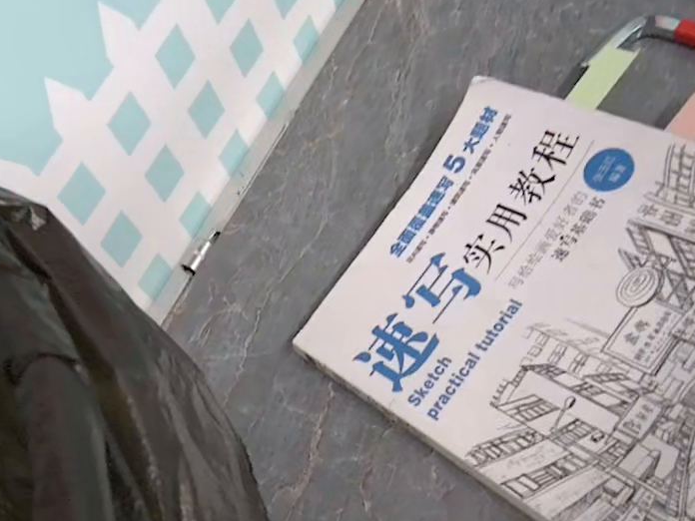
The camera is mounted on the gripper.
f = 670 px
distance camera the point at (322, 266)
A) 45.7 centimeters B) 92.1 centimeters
A

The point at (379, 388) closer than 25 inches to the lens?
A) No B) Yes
B

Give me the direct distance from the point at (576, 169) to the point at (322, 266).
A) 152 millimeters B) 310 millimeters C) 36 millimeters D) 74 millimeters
A

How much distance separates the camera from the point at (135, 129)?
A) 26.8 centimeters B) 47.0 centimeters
B

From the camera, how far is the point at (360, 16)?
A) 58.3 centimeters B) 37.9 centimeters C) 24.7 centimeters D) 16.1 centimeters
A

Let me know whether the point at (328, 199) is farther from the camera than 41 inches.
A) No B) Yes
A

